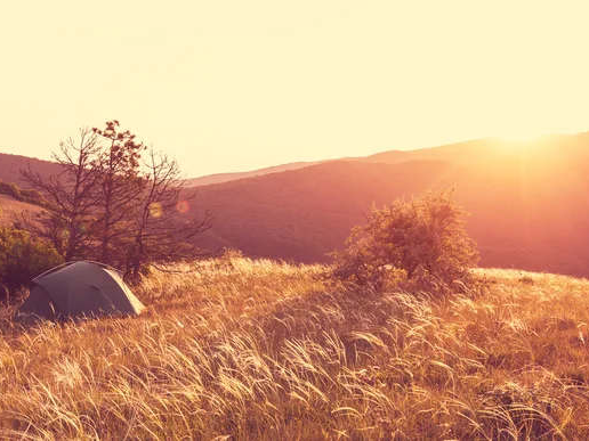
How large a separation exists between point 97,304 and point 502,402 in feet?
33.6

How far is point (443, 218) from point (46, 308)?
36.6 ft

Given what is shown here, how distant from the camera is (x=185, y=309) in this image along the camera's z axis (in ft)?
36.6

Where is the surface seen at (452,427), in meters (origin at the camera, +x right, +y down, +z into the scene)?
(1.51, 1.98, 4.14)

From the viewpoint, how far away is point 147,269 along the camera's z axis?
17.0 meters

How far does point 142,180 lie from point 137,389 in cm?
1229

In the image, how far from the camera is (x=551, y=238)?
222ft

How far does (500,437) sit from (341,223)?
234 feet

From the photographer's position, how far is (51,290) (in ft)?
37.4

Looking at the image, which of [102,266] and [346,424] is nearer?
[346,424]

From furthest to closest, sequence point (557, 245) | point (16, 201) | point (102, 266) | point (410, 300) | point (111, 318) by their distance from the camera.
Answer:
point (557, 245), point (16, 201), point (102, 266), point (111, 318), point (410, 300)

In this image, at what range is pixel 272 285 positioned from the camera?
45.8 ft

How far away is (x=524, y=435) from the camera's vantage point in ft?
13.4

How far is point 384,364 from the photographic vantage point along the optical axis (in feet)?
18.4

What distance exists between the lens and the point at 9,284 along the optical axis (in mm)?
14922

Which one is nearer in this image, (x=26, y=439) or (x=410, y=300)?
(x=26, y=439)

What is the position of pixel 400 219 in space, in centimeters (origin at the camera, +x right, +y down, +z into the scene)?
(320, -3, 1322)

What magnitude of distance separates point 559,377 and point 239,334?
4.28m

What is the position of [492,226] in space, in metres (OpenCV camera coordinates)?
(33.57, 0.98, 73.48)

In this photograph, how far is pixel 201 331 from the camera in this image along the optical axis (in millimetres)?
8088

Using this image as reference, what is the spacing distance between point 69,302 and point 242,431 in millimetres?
8861

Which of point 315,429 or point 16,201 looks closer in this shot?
point 315,429

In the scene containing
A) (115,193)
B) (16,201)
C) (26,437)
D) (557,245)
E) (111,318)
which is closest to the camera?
(26,437)
